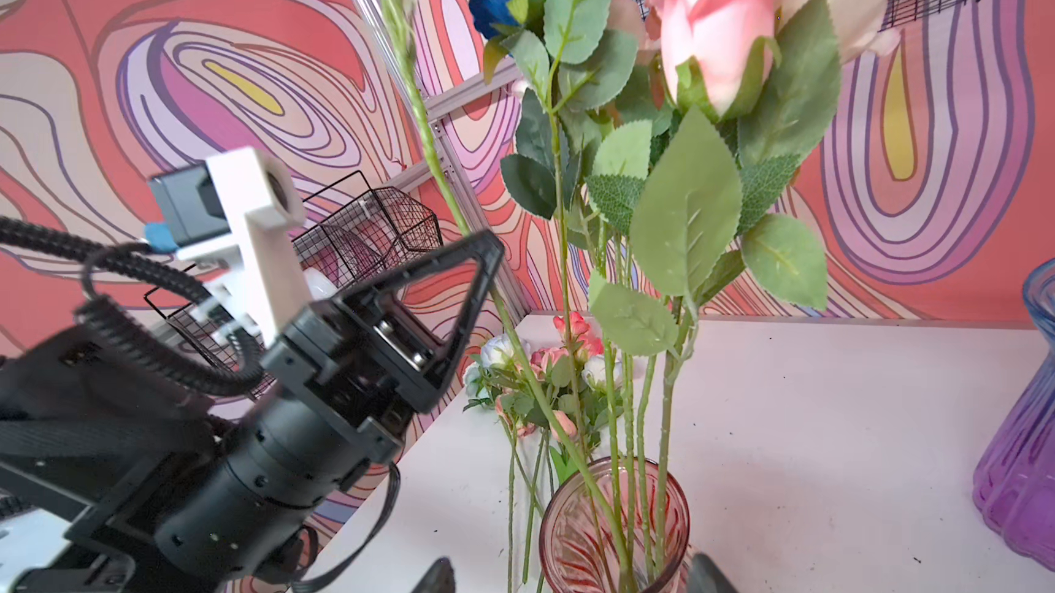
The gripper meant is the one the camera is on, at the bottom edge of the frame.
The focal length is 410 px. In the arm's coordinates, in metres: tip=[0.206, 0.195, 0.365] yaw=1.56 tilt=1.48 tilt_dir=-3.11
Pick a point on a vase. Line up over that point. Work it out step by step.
Vase: at (1039, 473)
Going straight down, the gripper lands: below the image
Offset right in the image: about 0.271 m
Offset up in the image: about 0.149 m
Image right, in the arm's axes = (cos(yaw), sin(yaw)) = (cos(1.56), sin(1.56)) = (0.011, 1.000)
Image up, in the arm's axes = (-sin(yaw), cos(yaw)) = (-1.000, 0.011)
Move = offset right * image right + offset up * image up = 0.271 * (0.011, 1.000) + 0.149 * (-1.000, 0.011) = (-0.146, 0.273) m
Target = tip + move = (0.206, 0.195) + (-0.146, 0.273) = (0.060, 0.468) m
Length of the move = sqrt((-0.146)^2 + 0.273^2) = 0.310 m
Already lined up (within 0.02 m)? 0.310 >= 0.02, so no
